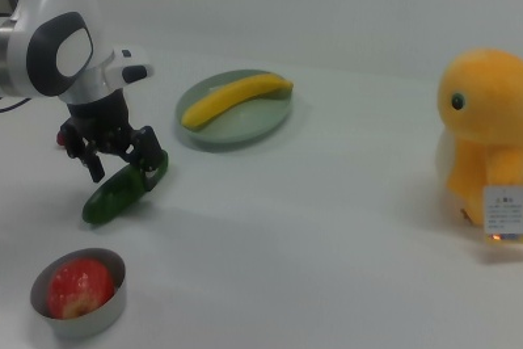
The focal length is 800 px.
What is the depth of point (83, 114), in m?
1.049
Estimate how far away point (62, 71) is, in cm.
92.0
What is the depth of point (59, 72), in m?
0.917
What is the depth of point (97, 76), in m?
1.019
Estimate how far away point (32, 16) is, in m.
0.915
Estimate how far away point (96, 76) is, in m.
1.018
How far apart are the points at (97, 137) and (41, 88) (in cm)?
20.3
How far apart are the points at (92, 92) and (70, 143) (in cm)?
14.6
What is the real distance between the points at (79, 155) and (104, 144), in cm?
6.8
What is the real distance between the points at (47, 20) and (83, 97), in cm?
13.9
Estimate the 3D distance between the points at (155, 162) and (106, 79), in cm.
14.2
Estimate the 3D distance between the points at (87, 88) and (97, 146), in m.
0.126
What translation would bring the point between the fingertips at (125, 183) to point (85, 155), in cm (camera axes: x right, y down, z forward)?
-5.2, -4.1, -2.0
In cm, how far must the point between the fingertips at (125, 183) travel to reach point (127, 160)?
7.3
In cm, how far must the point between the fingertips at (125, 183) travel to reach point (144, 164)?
7.4
